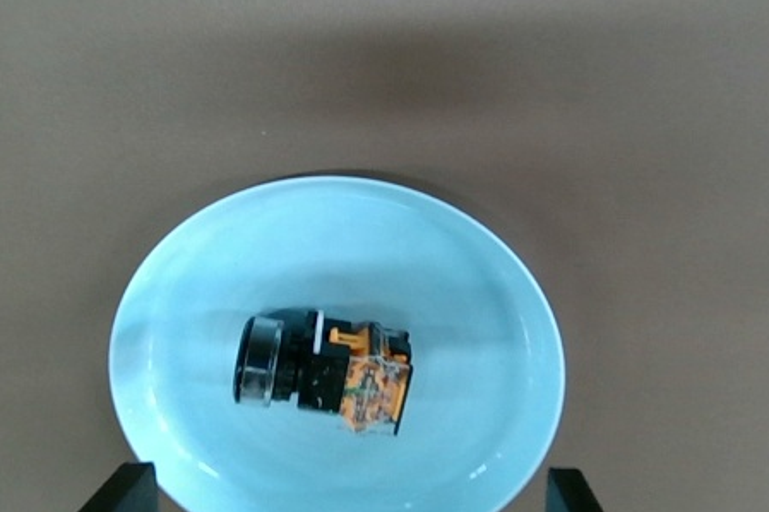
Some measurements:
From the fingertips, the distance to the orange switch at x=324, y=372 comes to 9.3 cm.
